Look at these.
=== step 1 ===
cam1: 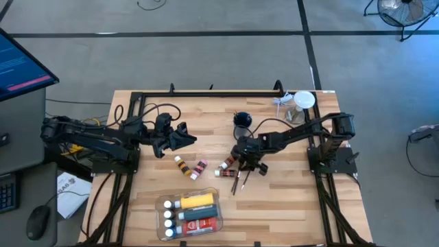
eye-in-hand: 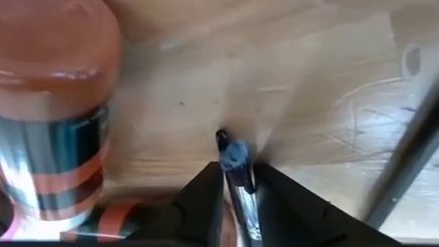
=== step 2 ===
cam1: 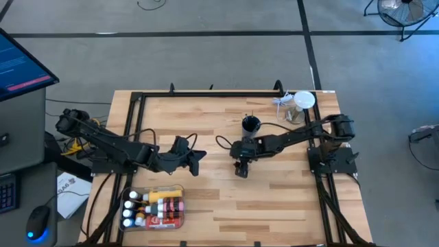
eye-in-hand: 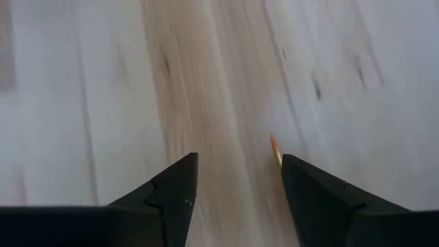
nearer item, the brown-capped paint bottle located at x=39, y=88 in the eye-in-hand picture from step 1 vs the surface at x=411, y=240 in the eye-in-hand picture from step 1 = The brown-capped paint bottle located at x=39, y=88 in the eye-in-hand picture from step 1.
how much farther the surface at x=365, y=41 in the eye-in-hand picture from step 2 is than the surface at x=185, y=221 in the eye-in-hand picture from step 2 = 0.05 meters.
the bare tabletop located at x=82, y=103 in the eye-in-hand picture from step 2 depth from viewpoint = 0.14 meters.
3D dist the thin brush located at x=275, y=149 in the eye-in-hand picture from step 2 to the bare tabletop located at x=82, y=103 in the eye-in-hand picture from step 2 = 0.12 meters.
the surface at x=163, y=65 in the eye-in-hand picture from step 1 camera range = 0.09 meters.
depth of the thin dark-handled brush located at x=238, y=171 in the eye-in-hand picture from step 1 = 0.10 meters.
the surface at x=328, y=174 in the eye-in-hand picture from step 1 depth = 0.10 meters.
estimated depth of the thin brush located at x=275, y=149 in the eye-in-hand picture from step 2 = 0.12 meters.
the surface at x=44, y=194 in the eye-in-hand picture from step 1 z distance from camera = 0.09 meters.
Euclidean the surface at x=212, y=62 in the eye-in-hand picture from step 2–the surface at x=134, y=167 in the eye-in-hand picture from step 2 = 0.08 meters.
